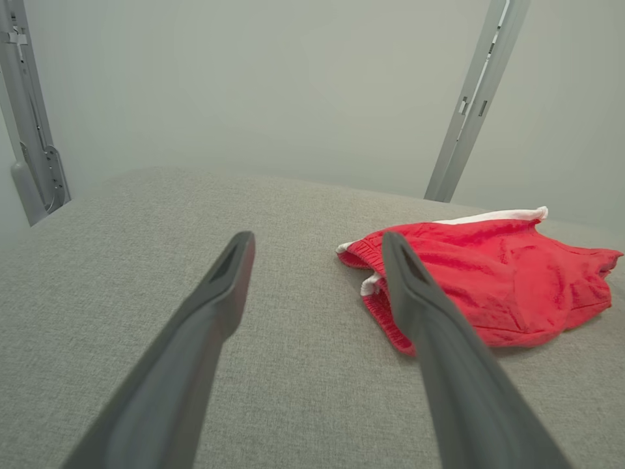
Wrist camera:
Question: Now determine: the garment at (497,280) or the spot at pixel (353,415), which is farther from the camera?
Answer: The garment at (497,280).

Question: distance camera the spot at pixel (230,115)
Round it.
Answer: 74 centimetres.

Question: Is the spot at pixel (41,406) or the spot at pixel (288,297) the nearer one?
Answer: The spot at pixel (41,406).

